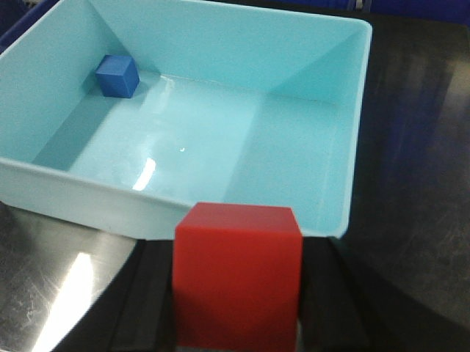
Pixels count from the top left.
(1) Can I get the width of the small blue block located at (117, 77)? Answer in millimetres. Number only.
Solution: 49
(2) Give me the depth of the pale turquoise tub located at (198, 139). Answer in millimetres. Number only.
Solution: 396
(3) Need to know the nearer one: the red cube located at (237, 274) or the small blue block located at (117, 77).
Solution: red cube
(4) What distance separates the red cube located at (237, 274) from the pale turquoise tub located at (198, 139)? Answer in millimetres. Number only.
Solution: 310
